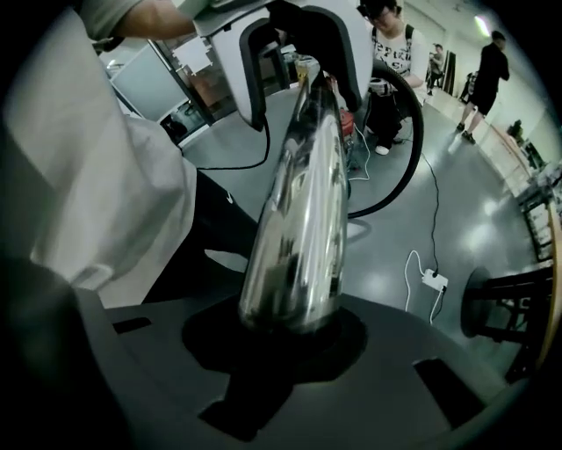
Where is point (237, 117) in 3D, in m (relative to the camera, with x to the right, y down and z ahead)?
(-0.724, -1.869, 2.013)

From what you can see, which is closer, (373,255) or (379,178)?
(373,255)

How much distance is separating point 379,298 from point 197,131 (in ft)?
11.496

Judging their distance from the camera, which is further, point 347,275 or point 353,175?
point 353,175

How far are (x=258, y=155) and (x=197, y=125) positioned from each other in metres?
1.915

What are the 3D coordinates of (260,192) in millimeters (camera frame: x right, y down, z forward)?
(-151, -248, 1158)

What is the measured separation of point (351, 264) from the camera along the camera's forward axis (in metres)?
0.753

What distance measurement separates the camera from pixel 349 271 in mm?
742

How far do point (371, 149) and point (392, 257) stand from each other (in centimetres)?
100.0

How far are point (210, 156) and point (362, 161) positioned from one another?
6.203 feet

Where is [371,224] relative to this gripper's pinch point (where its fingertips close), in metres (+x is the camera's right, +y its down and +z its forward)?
(0.663, -0.021, 0.703)

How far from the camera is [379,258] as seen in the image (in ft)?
2.346

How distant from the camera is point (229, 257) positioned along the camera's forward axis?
97.5cm

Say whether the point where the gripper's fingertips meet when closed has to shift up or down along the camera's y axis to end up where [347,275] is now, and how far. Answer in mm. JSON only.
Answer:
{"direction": "down", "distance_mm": 292}

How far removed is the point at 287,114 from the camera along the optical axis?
1.634 meters

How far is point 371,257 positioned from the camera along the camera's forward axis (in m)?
0.732

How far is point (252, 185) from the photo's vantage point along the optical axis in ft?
4.003

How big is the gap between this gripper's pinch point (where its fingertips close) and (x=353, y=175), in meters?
1.170

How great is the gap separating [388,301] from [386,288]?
0.085 metres

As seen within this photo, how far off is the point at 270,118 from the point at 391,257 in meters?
2.203

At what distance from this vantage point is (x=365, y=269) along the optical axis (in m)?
0.718

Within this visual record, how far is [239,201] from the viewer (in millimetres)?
1184

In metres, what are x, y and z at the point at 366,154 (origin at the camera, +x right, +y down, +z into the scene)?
(0.838, -0.618, 1.036)
